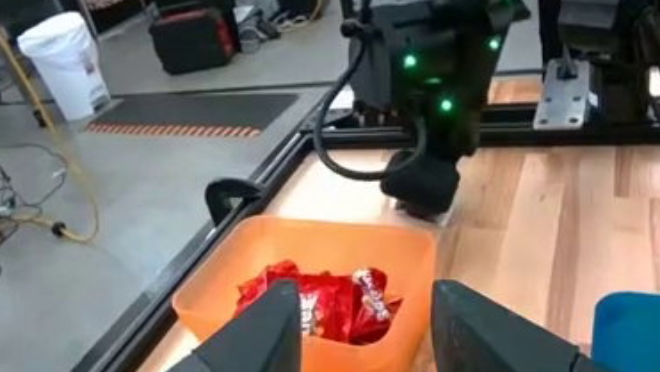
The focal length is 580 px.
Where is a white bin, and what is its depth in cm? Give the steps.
Pixel: (57, 45)
Endpoints: (45, 21), (92, 115)
Span in the image = √((92 - 45)² + (115 - 21)²) = 105 px
Physical span ≈ 67.2 cm
Depth = focal length · physical span / span in the image = 580 · 67.2 / 105 = 371.2 cm
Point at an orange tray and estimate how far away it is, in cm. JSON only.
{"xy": [331, 248], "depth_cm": 49.9}
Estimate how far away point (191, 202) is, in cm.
265.3
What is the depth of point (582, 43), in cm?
55.4
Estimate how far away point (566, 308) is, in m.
0.44
